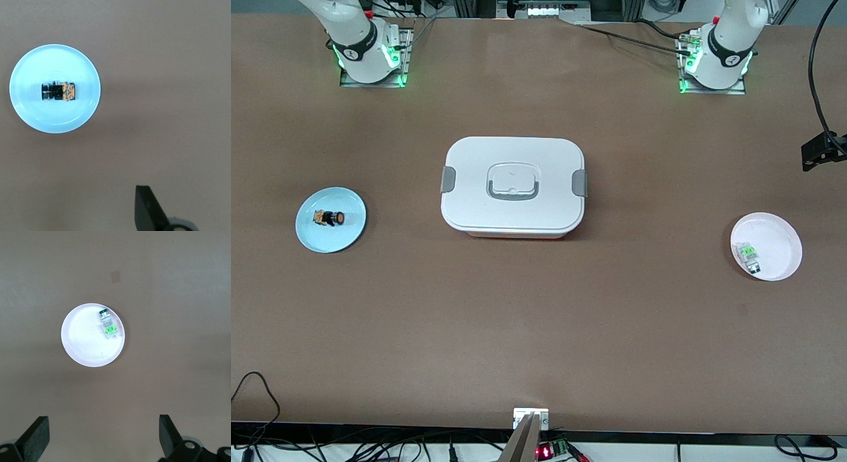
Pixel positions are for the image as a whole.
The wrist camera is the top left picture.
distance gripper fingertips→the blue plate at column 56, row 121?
Roughly 0.432 m
